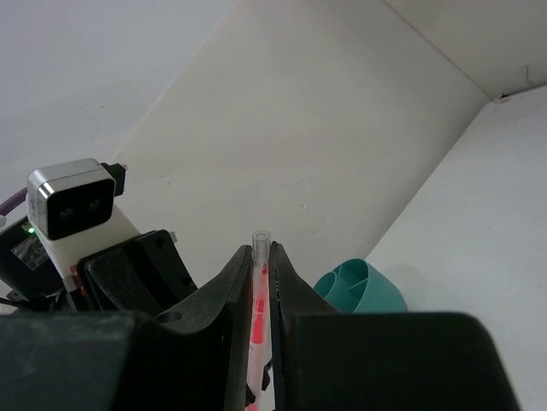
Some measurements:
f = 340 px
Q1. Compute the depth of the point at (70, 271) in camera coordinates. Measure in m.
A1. 0.209 m from the camera.

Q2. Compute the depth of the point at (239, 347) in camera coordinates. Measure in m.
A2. 0.067 m from the camera.

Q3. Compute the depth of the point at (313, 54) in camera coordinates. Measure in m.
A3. 0.712 m from the camera.

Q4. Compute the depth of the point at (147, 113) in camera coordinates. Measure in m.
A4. 0.692 m from the camera.

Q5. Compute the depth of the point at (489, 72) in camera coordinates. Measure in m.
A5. 0.694 m from the camera.

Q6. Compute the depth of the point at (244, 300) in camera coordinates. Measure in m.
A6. 0.088 m from the camera.

